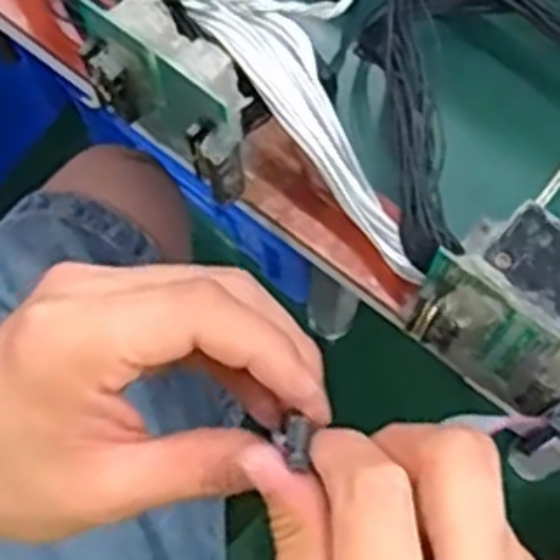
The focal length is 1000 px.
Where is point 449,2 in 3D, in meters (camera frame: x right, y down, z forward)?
(0.066, -0.108, 0.385)

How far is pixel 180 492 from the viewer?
0.309 metres

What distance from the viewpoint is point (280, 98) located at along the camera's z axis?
34.1 centimetres

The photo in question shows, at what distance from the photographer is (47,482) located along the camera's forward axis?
0.987 ft

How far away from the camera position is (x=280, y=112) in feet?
1.117

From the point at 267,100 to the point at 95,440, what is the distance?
4.95 inches

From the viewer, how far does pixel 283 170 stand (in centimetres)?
37.6

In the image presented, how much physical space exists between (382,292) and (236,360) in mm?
93

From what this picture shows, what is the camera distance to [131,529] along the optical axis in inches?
20.68

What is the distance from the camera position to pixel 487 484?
0.264m

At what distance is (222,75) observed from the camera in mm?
315

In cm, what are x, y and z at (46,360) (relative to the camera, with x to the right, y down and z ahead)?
(-6.5, 2.2, 28.0)

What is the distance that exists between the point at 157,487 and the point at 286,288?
83.4cm

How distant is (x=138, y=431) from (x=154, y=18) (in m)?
0.130

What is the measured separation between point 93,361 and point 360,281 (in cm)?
11.7

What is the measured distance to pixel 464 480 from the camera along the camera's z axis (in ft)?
0.866

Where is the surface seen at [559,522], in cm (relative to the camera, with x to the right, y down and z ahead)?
(28.4, 24.6, 101.8)
